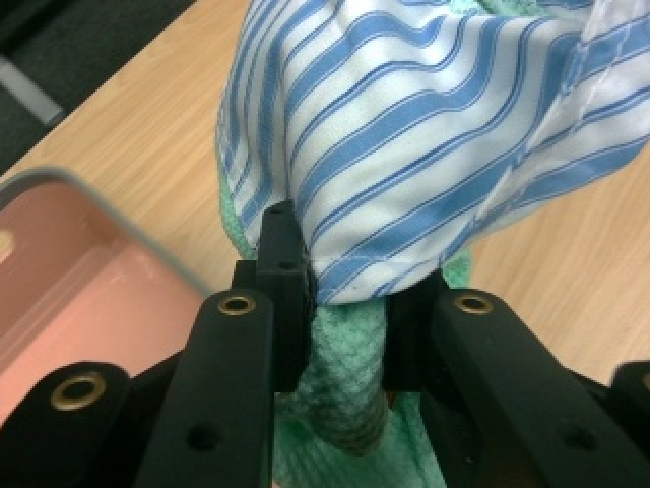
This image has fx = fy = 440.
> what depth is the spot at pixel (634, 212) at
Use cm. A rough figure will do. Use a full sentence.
Looking through the camera, the spot at pixel (634, 212) is about 30 cm away.
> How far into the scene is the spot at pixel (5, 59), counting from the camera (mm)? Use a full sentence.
Looking through the camera, the spot at pixel (5, 59) is about 1506 mm away.
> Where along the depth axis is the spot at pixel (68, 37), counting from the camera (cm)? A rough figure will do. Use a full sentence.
The spot at pixel (68, 37) appears at a camera distance of 156 cm.
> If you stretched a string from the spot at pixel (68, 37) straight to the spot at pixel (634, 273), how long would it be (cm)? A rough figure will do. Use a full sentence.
The spot at pixel (634, 273) lies at a distance from the spot at pixel (68, 37) of about 188 cm.
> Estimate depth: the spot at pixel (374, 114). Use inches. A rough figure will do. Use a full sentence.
The depth of the spot at pixel (374, 114) is 3 in.
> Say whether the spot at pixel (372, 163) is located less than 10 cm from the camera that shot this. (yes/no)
Yes
